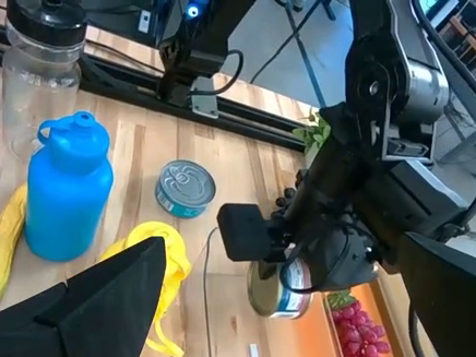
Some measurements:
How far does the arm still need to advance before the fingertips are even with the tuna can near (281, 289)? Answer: 23.5 centimetres
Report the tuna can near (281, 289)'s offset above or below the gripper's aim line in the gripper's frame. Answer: down 18.2 centimetres
